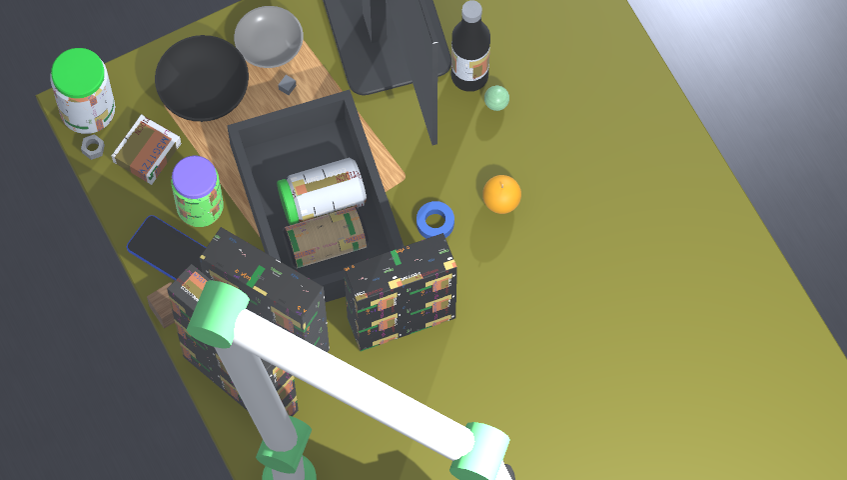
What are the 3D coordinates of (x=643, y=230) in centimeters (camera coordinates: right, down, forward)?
(34.3, -1.5, 437.1)

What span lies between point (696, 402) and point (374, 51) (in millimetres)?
767

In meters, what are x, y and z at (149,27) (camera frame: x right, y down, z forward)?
(-0.519, -0.402, 5.308)

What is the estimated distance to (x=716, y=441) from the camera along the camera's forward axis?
4241 millimetres

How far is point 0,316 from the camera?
200.39 inches

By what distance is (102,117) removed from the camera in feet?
14.43

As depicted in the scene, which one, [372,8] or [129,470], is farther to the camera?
[129,470]

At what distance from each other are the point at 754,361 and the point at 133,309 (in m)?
1.31

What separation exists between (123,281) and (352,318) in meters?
0.98

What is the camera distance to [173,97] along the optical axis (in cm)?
444.6

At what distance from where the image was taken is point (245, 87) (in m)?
4.42

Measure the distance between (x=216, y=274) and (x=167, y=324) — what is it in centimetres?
24.7

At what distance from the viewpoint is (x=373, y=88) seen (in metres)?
4.45

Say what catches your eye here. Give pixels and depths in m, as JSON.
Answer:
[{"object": "nut", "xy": [90, 141], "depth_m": 4.419}, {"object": "jar", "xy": [322, 191], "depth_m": 4.311}]

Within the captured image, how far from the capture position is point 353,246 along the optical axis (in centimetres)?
431.1

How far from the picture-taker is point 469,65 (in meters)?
4.37

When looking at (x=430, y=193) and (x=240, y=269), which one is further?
(x=430, y=193)

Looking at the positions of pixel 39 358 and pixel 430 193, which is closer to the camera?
pixel 430 193
